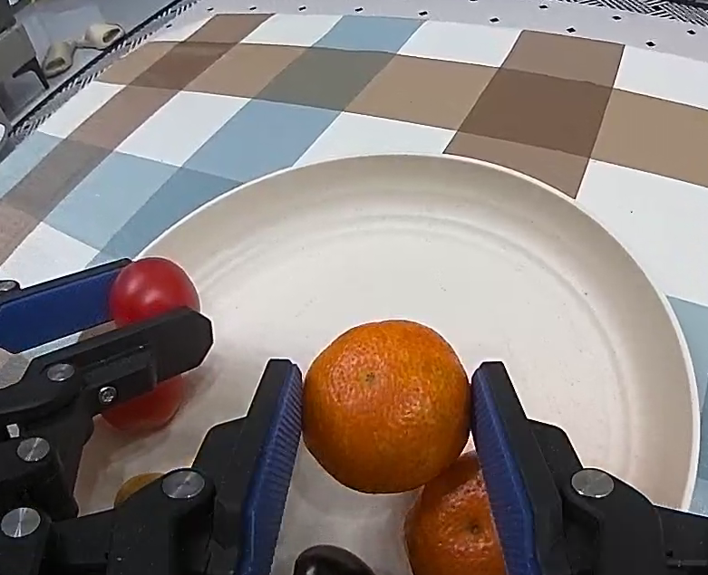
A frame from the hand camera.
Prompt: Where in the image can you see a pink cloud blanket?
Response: Can't see any pink cloud blanket

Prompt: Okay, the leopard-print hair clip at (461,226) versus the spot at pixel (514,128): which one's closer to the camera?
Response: Not in view

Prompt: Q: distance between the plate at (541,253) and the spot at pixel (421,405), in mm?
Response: 98

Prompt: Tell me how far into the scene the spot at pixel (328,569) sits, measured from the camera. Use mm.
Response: 127

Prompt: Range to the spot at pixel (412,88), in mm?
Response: 302

